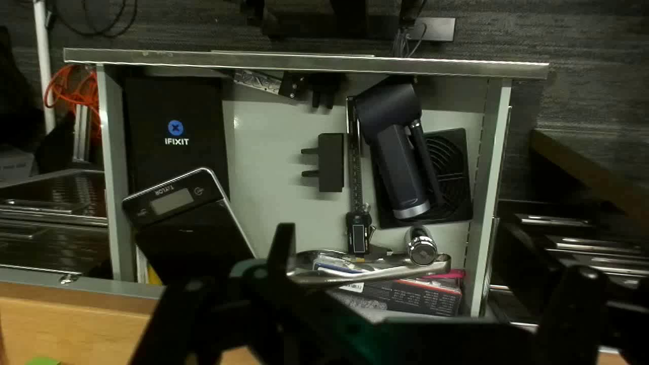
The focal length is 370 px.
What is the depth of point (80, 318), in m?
0.449
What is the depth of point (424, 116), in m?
0.494
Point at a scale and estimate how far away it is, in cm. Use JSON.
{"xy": [172, 201], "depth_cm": 52.2}
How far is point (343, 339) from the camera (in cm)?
8.2
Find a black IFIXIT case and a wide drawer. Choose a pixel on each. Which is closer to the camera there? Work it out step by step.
Black IFIXIT case: at (175, 101), depth: about 50.0 cm
Wide drawer: at (303, 61), depth: about 43.4 cm
Depths: 43.4 < 50.0
Closer: wide drawer
